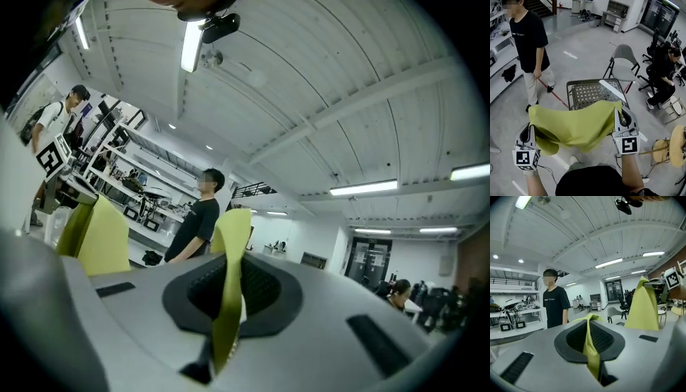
Checking: how far is pixel column 289, row 187 from my camera right now?
Options: 1.79 m | 3.13 m
3.13 m
Of pixel column 334, row 265 and pixel column 207, row 183, is the latter farther from the camera?
Options: Yes | No
No
Straight-line distance, pixel column 307, row 252 to pixel column 334, row 265?
Options: 0.98 m | 0.55 m
0.98 m
